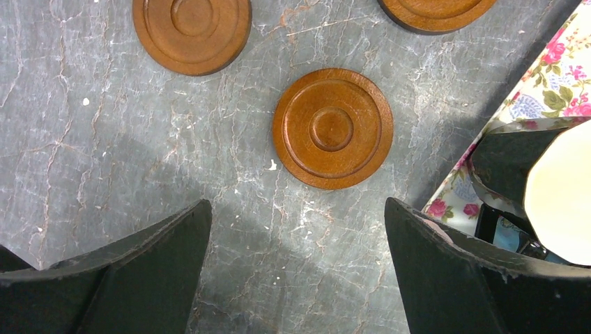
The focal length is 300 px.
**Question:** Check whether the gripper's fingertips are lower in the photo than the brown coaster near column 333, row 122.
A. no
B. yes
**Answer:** B

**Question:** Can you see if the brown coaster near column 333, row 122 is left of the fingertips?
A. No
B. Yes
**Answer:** A

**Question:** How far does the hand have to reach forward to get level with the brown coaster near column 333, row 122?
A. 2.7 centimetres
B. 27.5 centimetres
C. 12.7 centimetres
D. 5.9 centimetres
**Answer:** C

